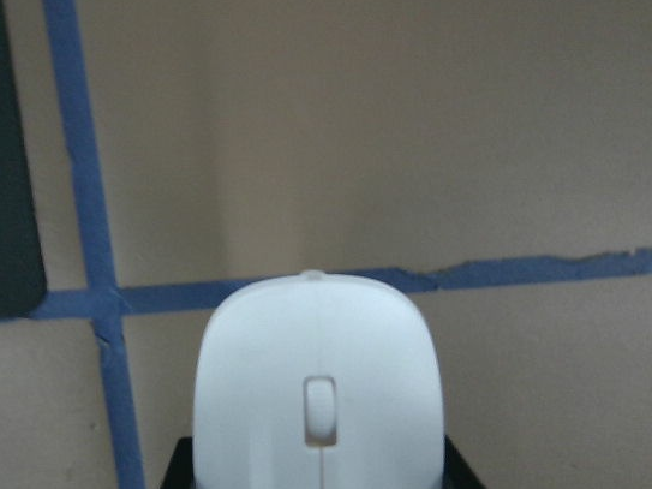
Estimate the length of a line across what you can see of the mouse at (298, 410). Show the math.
Actual span ≈ 5.9 cm
Endpoints: (193, 410), (442, 410)
Apparent span = 442 − 193 = 249 px
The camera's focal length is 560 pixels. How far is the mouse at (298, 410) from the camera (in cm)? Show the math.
Distance = focal length × actual span / apparent span = 560 × 5.9 / 249 = 13.3 cm
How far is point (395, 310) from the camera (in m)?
0.13
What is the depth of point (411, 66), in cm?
18.0
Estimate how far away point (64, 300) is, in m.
0.19
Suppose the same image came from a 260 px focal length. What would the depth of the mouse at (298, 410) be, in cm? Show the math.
Distance = focal length × actual span / apparent span = 260 × 5.9 / 249 = 6.2 cm
